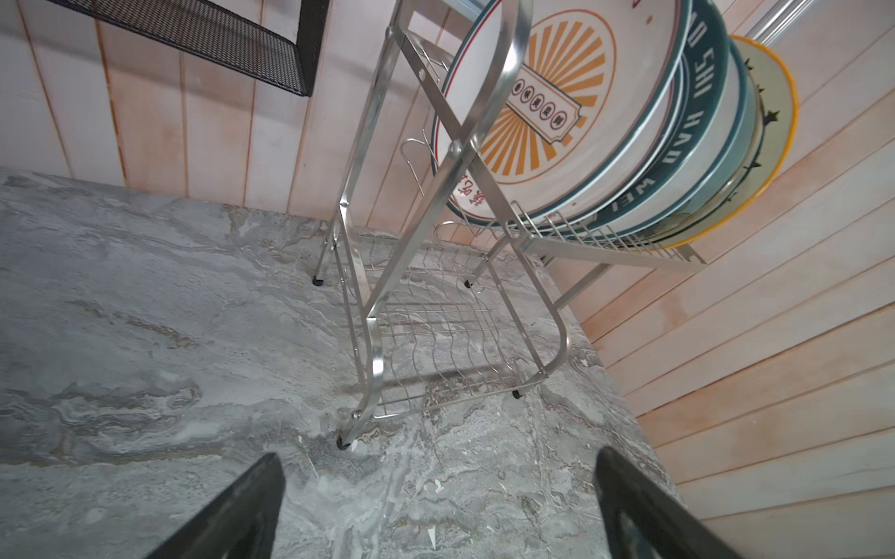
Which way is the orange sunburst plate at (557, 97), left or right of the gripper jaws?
Right
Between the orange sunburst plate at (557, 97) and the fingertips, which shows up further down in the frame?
The fingertips
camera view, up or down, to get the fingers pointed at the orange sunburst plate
Up
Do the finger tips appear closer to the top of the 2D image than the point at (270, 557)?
Yes
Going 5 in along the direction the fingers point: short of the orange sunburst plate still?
Yes
